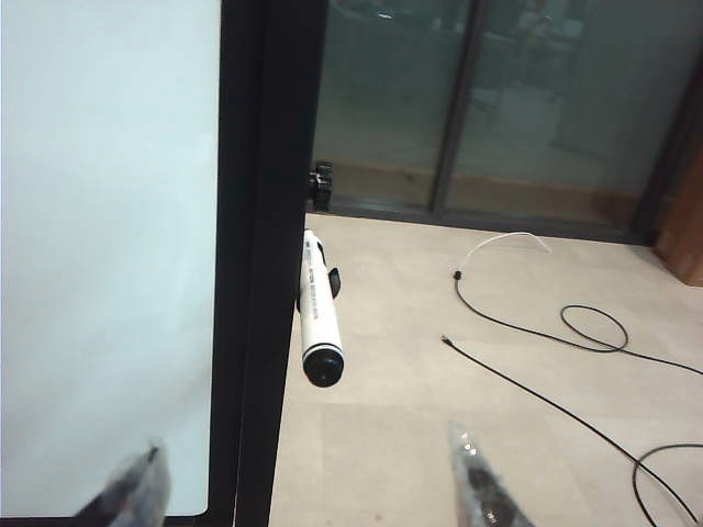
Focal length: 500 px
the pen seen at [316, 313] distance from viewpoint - 20.4 cm
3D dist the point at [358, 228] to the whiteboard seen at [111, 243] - 204.1 cm
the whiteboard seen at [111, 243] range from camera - 21.2 cm
